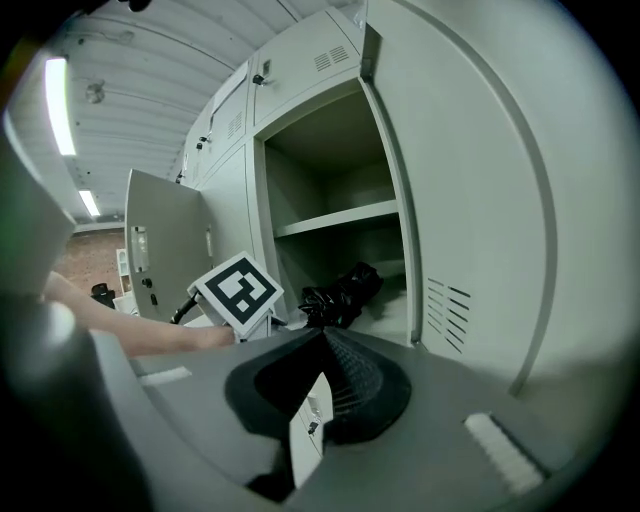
nearer the camera, pixel <287, 232> or pixel <404, 154>	pixel <404, 154>
pixel <287, 232> / pixel <191, 254> distance	331 millimeters
pixel <454, 228> z-depth	98 millimeters
sensor-to-pixel <254, 152> distance	267 millimeters
pixel <454, 228> distance from pixel <254, 152>	357 millimeters
measured depth of pixel <191, 254>	374 millimeters
